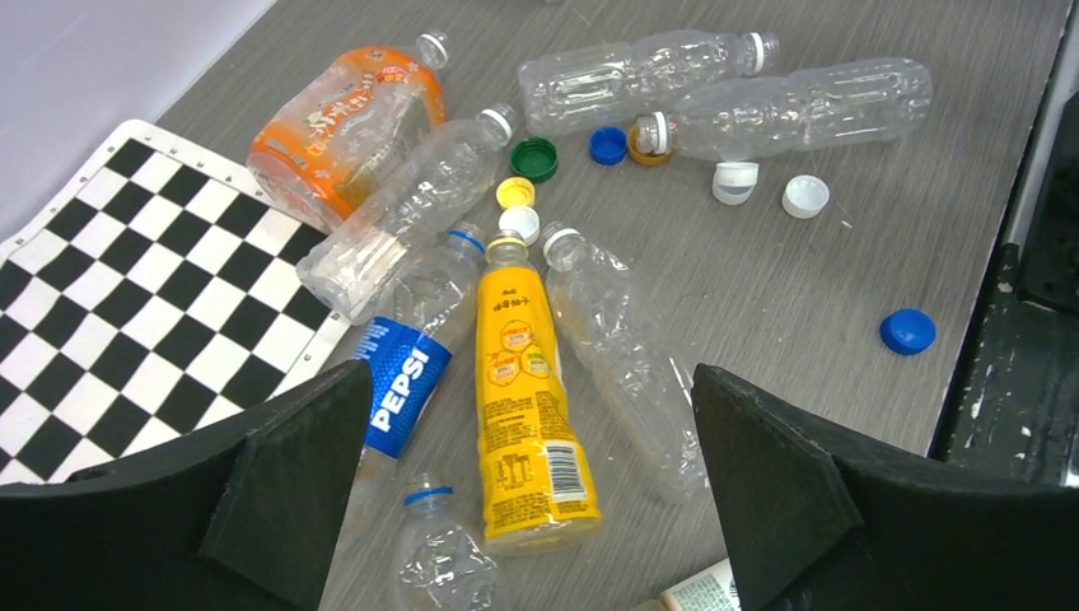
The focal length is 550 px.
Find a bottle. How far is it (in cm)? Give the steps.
Pixel: (593, 85)
Edge pixels: (523, 101), (777, 50)
Span in pixels = √((777 − 523)² + (101 − 50)²) = 259 px
Physical span ≈ 20.8 cm
Distance from the camera = focal length × physical span ÷ span in pixels = 550 × 20.8 ÷ 259 = 44.2 cm
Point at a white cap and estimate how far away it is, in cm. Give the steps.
Pixel: (807, 194)
Edge pixels: (795, 217), (815, 177)
Span in pixels = √((815 − 795)² + (217 − 177)²) = 45 px
Physical span ≈ 3.5 cm
Distance from the camera = focal length × physical span ÷ span in pixels = 550 × 3.5 ÷ 45 = 42.8 cm
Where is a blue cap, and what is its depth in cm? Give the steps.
Pixel: (909, 330)
Edge pixels: (885, 343), (932, 319)
Span in pixels = √((932 − 885)² + (343 − 319)²) = 53 px
Physical span ≈ 3.4 cm
Distance from the camera = focal length × physical span ÷ span in pixels = 550 × 3.4 ÷ 53 = 35.3 cm
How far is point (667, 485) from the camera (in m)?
0.31
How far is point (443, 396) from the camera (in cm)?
38.7
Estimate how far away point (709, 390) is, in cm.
13.5
